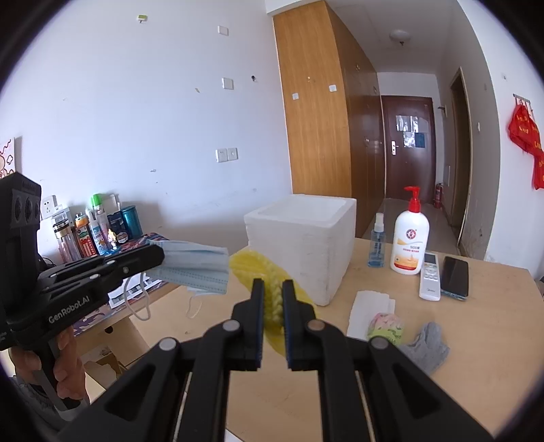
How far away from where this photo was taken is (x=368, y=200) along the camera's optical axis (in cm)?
232.4

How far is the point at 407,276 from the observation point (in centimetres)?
39.6

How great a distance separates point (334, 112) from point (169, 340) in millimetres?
1814

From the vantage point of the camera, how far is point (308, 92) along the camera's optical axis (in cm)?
150.8

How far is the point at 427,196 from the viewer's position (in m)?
3.140

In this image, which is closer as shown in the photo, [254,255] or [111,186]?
[254,255]

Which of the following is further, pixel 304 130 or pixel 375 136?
pixel 375 136

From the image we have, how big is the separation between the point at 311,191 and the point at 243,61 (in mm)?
1306

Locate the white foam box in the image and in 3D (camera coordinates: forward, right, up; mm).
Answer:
(306,245), at (331, 54, -22)

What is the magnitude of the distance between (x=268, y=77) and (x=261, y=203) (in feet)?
3.725

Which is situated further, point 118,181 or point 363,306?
point 118,181

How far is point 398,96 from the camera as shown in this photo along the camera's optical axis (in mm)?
2723

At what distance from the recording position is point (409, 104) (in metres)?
2.677

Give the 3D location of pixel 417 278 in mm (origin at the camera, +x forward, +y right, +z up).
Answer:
(383, 329, -107)

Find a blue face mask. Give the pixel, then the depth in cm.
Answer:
[190,268], 18.1 cm

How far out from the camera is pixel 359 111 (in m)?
1.702

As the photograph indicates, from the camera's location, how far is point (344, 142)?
152.7cm

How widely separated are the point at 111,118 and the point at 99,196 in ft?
1.267

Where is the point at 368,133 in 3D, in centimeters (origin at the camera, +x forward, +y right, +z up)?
(206.8, 112.4, 115.5)
